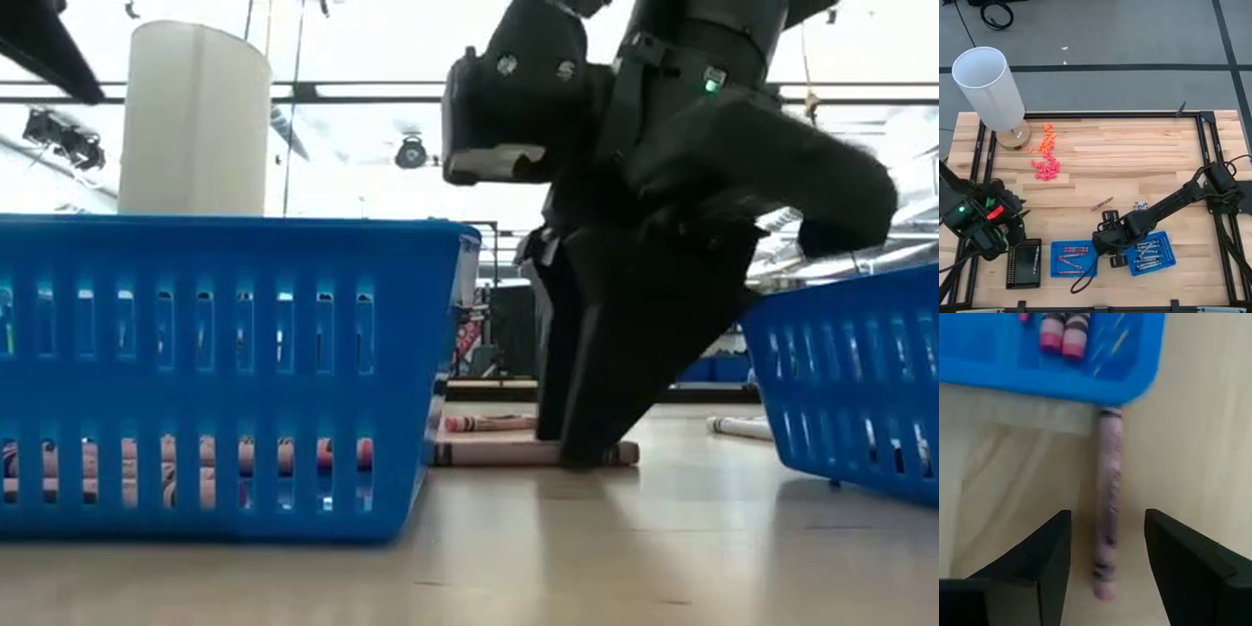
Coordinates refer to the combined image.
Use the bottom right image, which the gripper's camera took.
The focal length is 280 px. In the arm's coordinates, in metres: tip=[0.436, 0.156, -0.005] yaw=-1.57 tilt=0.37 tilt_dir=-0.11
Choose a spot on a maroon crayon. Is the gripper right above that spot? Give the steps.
Maroon crayon: pixel (1109, 470)
Where the gripper would land: (1113, 519)
Offset right in the picture ≈ -0.002 m
Offset up in the picture ≈ 0.019 m
Picture right, in the arm's axes = (cos(yaw), sin(yaw)) = (cos(-1.57), sin(-1.57)) = (0.001, -1.000)
Picture up, in the arm's axes = (-sin(yaw), cos(yaw)) = (1.000, 0.001)
Move = offset right · picture right + offset up · picture up = -0.002 · (0.001, -1.000) + 0.019 · (1.000, 0.001) = (0.019, 0.002) m
New position = tip + move = (0.436, 0.156) + (0.019, 0.002) = (0.455, 0.158) m
Length of the move = √(0.019² + 0.002²) = 0.019 m
Lined up (within 0.02 m)? 0.019 < 0.02, so yes
